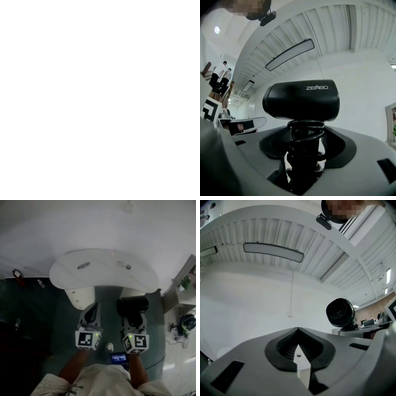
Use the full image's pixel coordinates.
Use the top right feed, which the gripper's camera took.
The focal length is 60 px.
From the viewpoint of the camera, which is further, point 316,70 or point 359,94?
point 316,70

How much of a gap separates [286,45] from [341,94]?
153.8 centimetres

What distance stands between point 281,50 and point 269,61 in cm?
53.0

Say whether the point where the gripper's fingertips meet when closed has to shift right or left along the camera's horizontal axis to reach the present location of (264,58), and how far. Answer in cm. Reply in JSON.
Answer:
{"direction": "left", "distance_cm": 97.7}

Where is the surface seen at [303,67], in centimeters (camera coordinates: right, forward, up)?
(14.2, 144.4, 83.3)

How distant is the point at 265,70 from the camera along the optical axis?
5.840 ft

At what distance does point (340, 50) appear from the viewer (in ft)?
3.14

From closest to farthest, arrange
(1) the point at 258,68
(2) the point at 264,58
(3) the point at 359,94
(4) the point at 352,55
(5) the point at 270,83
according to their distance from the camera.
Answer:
(3) the point at 359,94
(4) the point at 352,55
(2) the point at 264,58
(1) the point at 258,68
(5) the point at 270,83

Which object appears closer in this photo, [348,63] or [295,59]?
[348,63]

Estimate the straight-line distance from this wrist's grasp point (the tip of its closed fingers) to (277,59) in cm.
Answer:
134.9

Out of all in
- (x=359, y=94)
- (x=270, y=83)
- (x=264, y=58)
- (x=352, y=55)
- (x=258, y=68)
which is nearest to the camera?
(x=359, y=94)

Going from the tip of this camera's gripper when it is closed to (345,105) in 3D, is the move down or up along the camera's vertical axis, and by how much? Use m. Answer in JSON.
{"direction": "down", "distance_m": 0.075}

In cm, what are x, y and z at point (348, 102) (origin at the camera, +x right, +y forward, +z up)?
(79.2, 70.0, -7.2)

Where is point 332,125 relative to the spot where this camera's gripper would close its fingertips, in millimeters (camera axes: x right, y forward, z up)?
(514, 648, -384)

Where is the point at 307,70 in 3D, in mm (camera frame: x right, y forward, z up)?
(219, 1338, 671)

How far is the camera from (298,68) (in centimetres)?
153.2

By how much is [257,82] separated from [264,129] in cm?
198.4

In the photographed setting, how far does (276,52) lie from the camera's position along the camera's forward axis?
3.981ft

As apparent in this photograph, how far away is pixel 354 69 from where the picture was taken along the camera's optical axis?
732 millimetres

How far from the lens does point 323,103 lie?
66 millimetres

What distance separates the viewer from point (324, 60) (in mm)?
1155

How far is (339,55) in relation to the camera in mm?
975

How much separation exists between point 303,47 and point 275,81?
5.030 feet

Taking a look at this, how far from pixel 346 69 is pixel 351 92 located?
0.50 meters

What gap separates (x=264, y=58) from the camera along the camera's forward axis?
134.3cm

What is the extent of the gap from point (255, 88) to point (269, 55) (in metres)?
2.29

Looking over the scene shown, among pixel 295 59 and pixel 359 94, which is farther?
pixel 295 59
